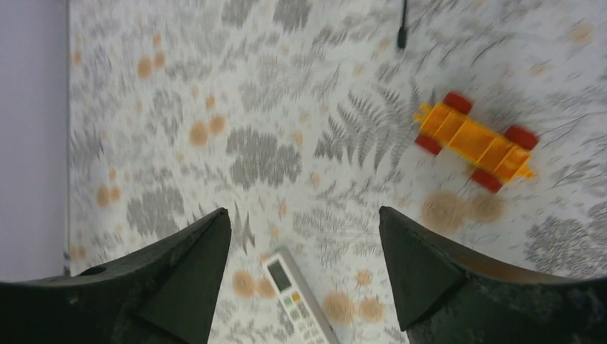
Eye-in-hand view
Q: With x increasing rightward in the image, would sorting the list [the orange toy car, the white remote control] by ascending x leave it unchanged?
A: no
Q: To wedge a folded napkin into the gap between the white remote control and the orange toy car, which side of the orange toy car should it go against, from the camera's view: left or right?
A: left
